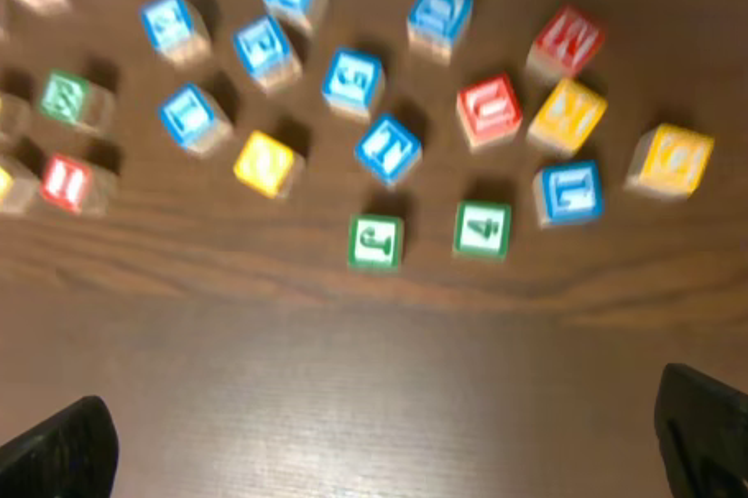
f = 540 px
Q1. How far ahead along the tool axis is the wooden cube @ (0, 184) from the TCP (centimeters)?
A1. 26.4 cm

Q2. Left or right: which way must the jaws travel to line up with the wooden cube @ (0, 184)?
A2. Left

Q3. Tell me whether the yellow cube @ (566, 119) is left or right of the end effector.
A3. Right

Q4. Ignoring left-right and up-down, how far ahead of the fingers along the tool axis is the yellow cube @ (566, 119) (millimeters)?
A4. 235 mm

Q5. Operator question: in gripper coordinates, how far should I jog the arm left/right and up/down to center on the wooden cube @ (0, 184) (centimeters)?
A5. 24.9 cm left / 5.0 cm down

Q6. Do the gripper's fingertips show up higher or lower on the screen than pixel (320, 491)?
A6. Higher

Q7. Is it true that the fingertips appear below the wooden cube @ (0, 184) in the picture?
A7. Yes

